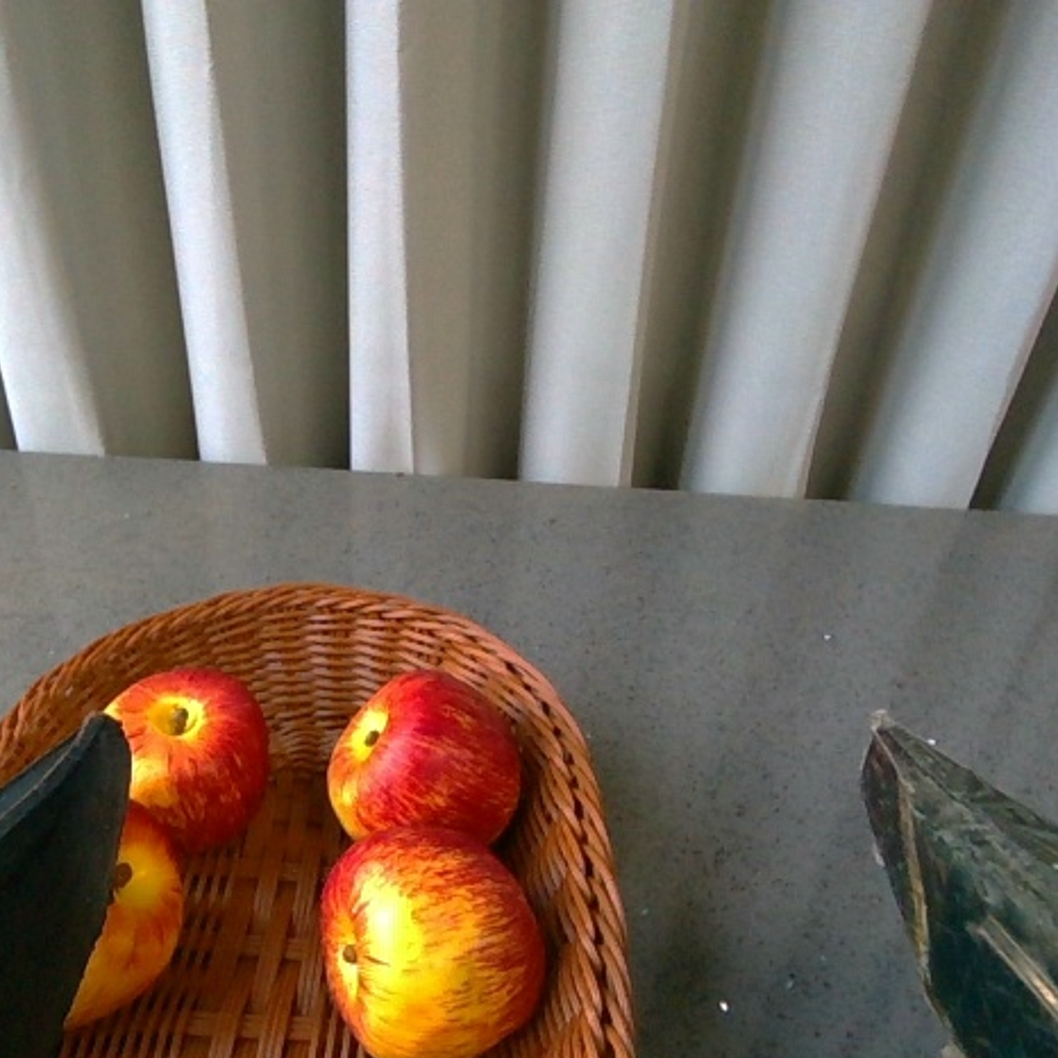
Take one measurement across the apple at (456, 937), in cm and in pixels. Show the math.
Real span ≈ 6.7 cm
Endpoints: (325, 970), (534, 918)
Span in the image = √((534 - 325)² + (970 - 918)²) = 215 px
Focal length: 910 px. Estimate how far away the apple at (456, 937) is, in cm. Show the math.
Distance from the camera = focal length · real span / span in the image = 910 · 6.7 / 215 = 28.4 cm
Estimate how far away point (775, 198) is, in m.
0.569
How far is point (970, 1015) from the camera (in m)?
0.081
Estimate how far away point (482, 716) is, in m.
0.344
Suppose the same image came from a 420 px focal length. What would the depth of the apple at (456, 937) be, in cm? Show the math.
Distance from the camera = focal length · real span / span in the image = 420 · 6.7 / 215 = 13.1 cm
